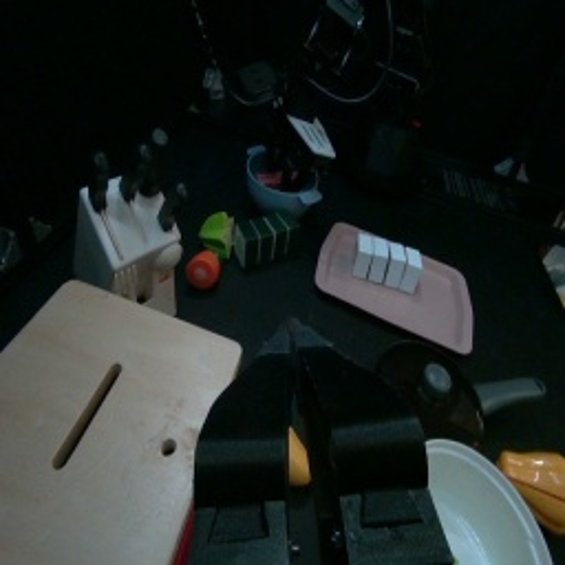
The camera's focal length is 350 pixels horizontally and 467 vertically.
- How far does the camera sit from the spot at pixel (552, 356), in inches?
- 20.9 inches
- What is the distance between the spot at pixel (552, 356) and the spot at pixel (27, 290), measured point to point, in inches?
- 30.5 inches
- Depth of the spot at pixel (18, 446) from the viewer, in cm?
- 21.0 centimeters
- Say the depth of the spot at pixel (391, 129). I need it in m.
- 0.682 meters
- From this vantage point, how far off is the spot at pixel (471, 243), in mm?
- 686 millimeters
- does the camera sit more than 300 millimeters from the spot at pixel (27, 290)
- Yes
